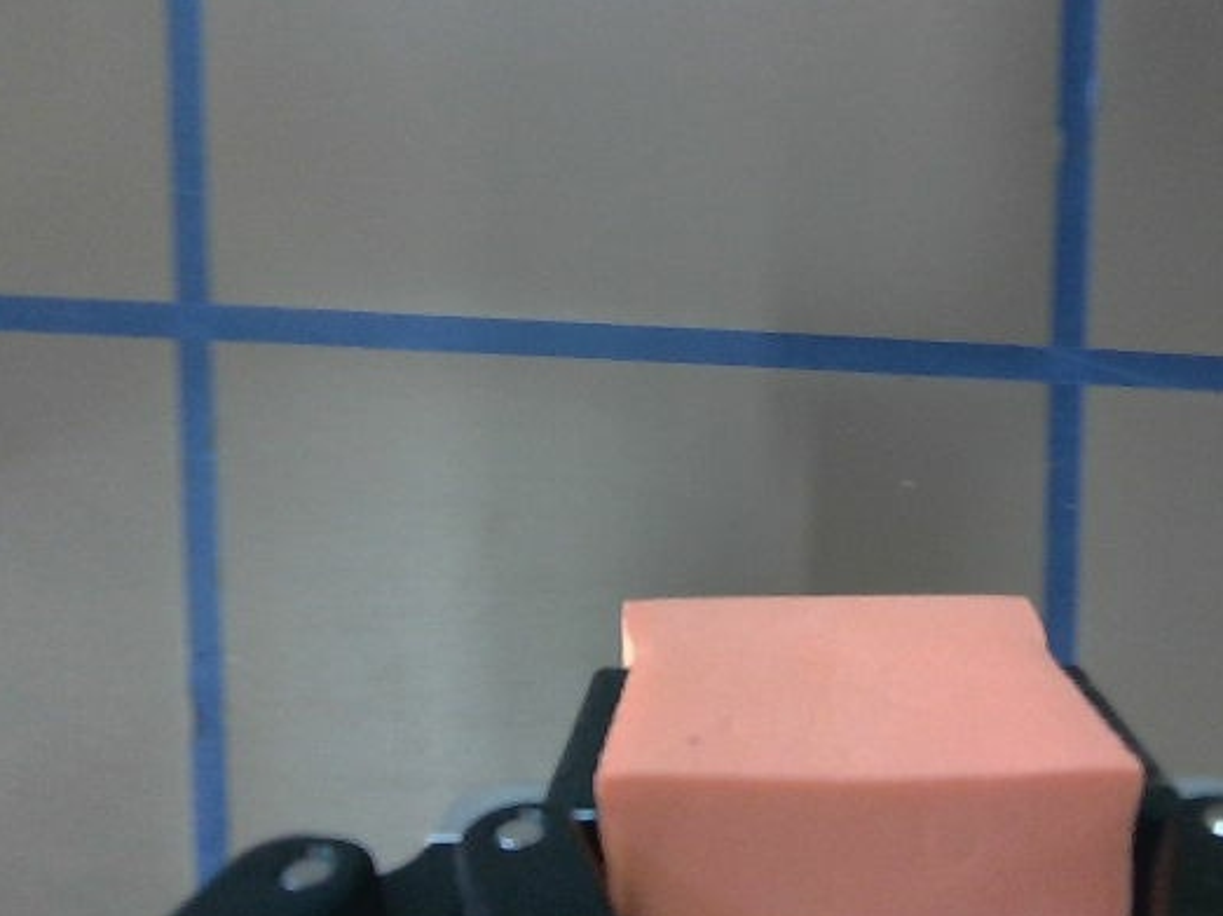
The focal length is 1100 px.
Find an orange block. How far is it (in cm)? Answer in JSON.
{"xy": [865, 800], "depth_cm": 12.0}
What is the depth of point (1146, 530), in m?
0.299
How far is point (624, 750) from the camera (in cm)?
12.4
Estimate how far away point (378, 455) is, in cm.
29.6
